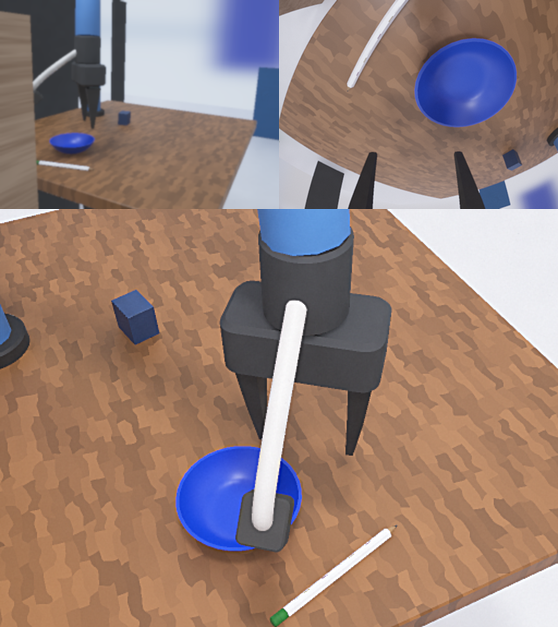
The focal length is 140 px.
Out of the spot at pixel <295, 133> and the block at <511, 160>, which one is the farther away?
The block at <511, 160>
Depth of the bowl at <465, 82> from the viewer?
Approximately 171 mm
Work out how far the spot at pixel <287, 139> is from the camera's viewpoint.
Approximately 1669 mm
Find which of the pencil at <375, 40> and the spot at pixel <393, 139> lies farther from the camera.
The spot at pixel <393, 139>
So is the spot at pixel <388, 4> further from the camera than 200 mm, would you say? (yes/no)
No
